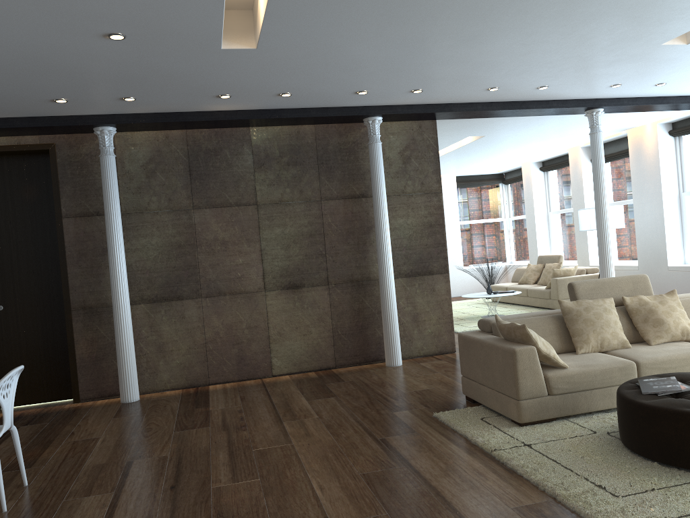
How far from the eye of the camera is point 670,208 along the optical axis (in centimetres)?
977

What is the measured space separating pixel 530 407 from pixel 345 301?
10.4 ft

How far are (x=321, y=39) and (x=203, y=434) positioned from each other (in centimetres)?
326

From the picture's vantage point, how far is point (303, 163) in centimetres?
702

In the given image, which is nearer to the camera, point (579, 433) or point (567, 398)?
point (579, 433)

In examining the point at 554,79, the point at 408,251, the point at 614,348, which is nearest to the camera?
the point at 614,348

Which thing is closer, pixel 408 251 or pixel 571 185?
pixel 408 251

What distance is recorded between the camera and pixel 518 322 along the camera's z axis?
4.99 meters

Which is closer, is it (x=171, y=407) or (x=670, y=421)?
(x=670, y=421)

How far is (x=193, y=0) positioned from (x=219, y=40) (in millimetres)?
711

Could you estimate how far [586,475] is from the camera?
3346mm

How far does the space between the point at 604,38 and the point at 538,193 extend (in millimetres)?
8721

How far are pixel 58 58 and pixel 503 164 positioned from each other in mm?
10730

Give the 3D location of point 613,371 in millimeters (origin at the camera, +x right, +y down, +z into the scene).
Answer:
(1993, 838, 4435)

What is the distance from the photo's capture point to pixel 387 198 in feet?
23.8

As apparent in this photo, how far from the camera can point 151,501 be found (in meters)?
3.57

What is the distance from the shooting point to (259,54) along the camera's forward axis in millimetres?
4744

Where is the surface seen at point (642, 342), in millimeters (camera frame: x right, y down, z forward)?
(2529, 713, 5080)

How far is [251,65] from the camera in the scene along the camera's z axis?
4.99 m

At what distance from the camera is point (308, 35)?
441 centimetres

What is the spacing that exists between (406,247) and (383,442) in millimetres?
3399

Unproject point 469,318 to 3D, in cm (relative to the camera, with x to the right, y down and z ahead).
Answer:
(216, 103, 1034)

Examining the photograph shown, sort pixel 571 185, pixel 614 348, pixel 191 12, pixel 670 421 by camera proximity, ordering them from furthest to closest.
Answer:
pixel 571 185 → pixel 614 348 → pixel 191 12 → pixel 670 421
